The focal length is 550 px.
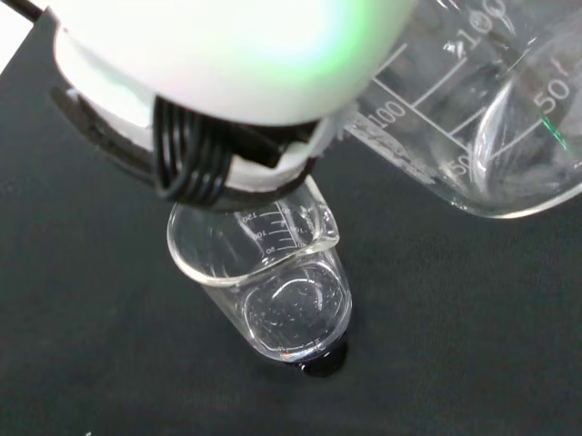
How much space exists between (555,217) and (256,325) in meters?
0.17

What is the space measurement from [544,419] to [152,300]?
220mm

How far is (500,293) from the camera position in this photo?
0.953 ft

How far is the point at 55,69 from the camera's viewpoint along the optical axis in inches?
19.98

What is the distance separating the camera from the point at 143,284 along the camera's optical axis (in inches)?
13.64

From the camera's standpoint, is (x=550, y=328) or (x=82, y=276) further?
(x=82, y=276)

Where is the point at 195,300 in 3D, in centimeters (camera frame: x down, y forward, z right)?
(4.9, 33.1, -5.8)

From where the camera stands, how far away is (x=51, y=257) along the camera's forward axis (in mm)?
377

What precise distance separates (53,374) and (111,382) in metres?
0.04

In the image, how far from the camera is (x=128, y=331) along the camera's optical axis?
0.33m

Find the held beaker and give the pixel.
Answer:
(492,118)

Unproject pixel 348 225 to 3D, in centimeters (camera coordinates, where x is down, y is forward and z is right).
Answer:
(0.4, 33.6, 3.3)

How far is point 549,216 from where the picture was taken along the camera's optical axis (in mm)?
310

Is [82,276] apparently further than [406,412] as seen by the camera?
Yes

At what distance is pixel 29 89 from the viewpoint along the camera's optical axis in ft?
1.63

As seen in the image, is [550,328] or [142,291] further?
[142,291]

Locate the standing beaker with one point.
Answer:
[274,281]

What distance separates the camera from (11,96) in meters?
0.50

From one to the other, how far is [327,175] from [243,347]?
124mm
